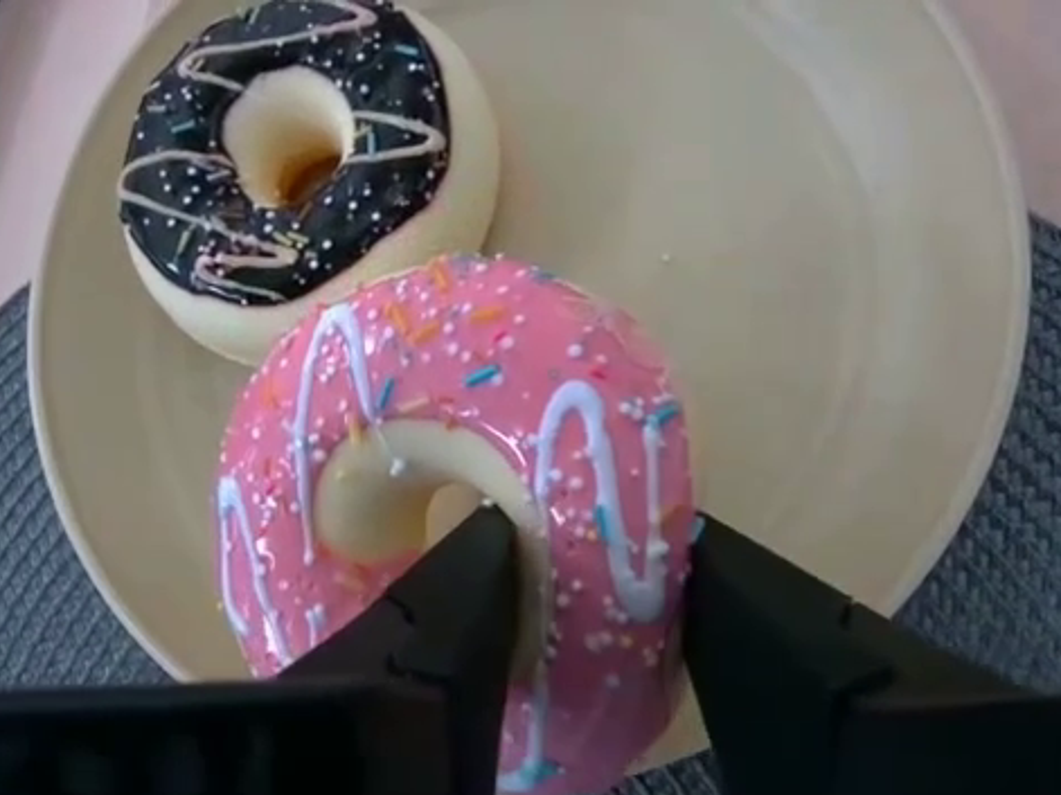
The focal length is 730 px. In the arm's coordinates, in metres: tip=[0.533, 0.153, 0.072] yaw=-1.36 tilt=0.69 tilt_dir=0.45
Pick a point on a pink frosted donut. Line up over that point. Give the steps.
Pink frosted donut: pixel (471, 379)
Spot straight below the gripper: (603, 538)
Error right in the image ~ -0.014 m
Error up in the image ~ 0.017 m
Image right, in the arm's axes = (cos(yaw), sin(yaw)) = (cos(-1.36), sin(-1.36)) = (0.209, -0.978)
Image up, in the arm's axes = (-sin(yaw), cos(yaw)) = (0.978, 0.209)
Move = error right * image right + error up * image up = -0.014 * (0.209, -0.978) + 0.017 * (0.978, 0.209) = (0.014, 0.017) m
New position = tip + move = (0.533, 0.153) + (0.014, 0.017) = (0.547, 0.170) m
Length of the move = sqrt(0.014**2 + 0.017**2) = 0.022 m
Lined up before moving (within 0.02 m)? 0.022 >= 0.02, so no
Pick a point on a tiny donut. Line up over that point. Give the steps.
Tiny donut: pixel (316, 215)
Spot straight below the gripper: (603, 538)
Error right in the image ~ -0.054 m
Error up in the image ~ 0.064 m
Image right, in the arm's axes = (cos(yaw), sin(yaw)) = (cos(-1.36), sin(-1.36)) = (0.209, -0.978)
Image up, in the arm's axes = (-sin(yaw), cos(yaw)) = (0.978, 0.209)
Move = error right * image right + error up * image up = -0.054 * (0.209, -0.978) + 0.064 * (0.978, 0.209) = (0.051, 0.066) m
New position = tip + move = (0.533, 0.153) + (0.051, 0.066) = (0.584, 0.219) m
Length of the move = sqrt(0.051**2 + 0.066**2) = 0.083 m
Lined up before moving (within 0.02 m)? 0.083 >= 0.02, so no
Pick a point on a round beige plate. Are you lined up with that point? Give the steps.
Round beige plate: pixel (762, 188)
Spot straight below the gripper: (603, 538)
Error right in the image ~ 0.033 m
Error up in the image ~ 0.077 m
Image right, in the arm's axes = (cos(yaw), sin(yaw)) = (cos(-1.36), sin(-1.36)) = (0.209, -0.978)
Image up, in the arm's axes = (-sin(yaw), cos(yaw)) = (0.978, 0.209)
Move = error right * image right + error up * image up = 0.033 * (0.209, -0.978) + 0.077 * (0.978, 0.209) = (0.082, -0.016) m
New position = tip + move = (0.533, 0.153) + (0.082, -0.016) = (0.615, 0.137) m
Length of the move = sqrt(0.082**2 + (-0.016)**2) = 0.084 m
Lined up (within 0.02 m)? 0.084 >= 0.02, so no
